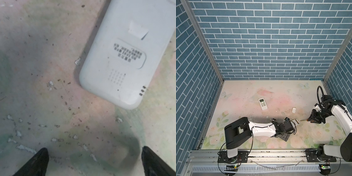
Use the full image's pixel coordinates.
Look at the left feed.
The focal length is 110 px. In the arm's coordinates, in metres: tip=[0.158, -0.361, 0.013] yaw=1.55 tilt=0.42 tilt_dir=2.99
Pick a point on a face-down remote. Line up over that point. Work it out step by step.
Face-down remote: pixel (126, 53)
Where the gripper would land: (92, 148)
Offset right in the picture ~ 0.026 m
Offset up in the picture ~ 0.079 m
Picture right, in the arm's axes = (cos(yaw), sin(yaw)) = (cos(1.55), sin(1.55)) = (0.021, 1.000)
Picture up, in the arm's axes = (-sin(yaw), cos(yaw)) = (-1.000, 0.021)
Move = offset right * picture right + offset up * picture up = 0.026 * (0.021, 1.000) + 0.079 * (-1.000, 0.021) = (-0.078, 0.028) m
Goal = tip + move = (0.158, -0.361) + (-0.078, 0.028) = (0.080, -0.333) m
Distance to move = sqrt((-0.078)**2 + 0.028**2) = 0.083 m
Lined up already (within 0.02 m)? 0.083 >= 0.02, so no
